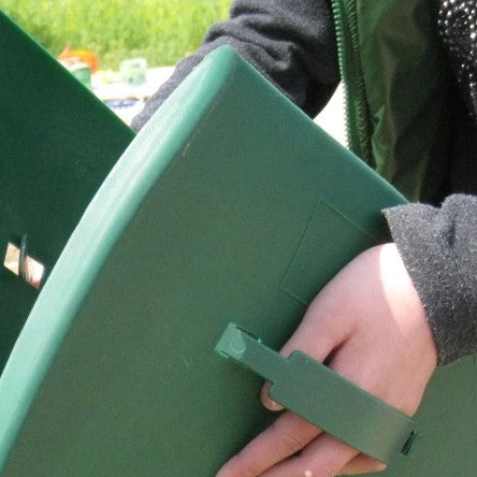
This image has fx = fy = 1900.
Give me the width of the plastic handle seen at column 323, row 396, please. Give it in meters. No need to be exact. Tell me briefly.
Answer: The width of the plastic handle seen at column 323, row 396 is 0.03 metres.
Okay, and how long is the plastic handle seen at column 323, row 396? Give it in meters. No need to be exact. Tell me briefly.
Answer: The longest visible dimension of the plastic handle seen at column 323, row 396 is 0.12 metres.
